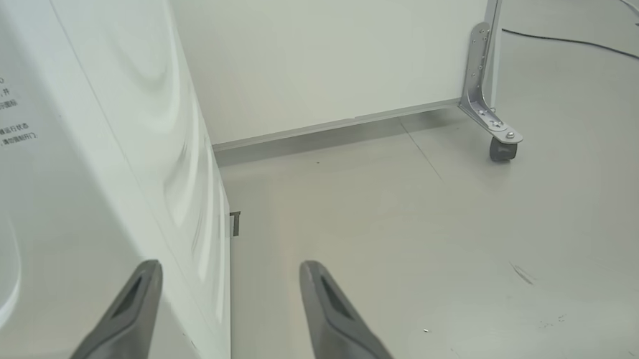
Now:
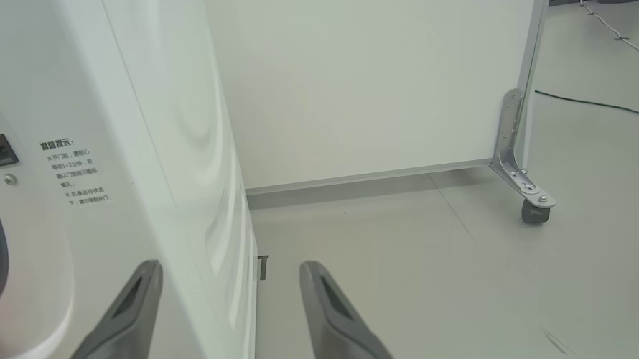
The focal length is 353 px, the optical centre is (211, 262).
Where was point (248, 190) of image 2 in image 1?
[216, 146]
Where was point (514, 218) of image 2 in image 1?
[482, 157]
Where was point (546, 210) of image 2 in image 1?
[513, 147]
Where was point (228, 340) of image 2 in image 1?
[198, 295]
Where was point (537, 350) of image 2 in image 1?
[504, 284]
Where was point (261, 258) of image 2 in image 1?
[233, 214]
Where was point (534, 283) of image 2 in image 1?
[502, 220]
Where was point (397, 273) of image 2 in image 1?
[368, 220]
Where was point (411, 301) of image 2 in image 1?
[382, 247]
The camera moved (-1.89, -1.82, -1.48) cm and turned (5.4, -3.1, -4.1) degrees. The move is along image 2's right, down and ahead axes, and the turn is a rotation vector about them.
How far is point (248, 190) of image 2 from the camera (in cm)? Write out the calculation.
Match in image 1: (216, 146)
Lens distortion: small
Without the rotation = (216, 146) rotated by (-5.4, 3.1, 4.1) degrees = (242, 183)
Shift in y = 183 - 190 = -7 px, too small to triangulate
Depth by eye ≈ 92.2 cm
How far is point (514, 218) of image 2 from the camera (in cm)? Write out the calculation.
Match in image 1: (482, 157)
Lens distortion: too large to triangulate
Depth by eye ≈ 73.0 cm
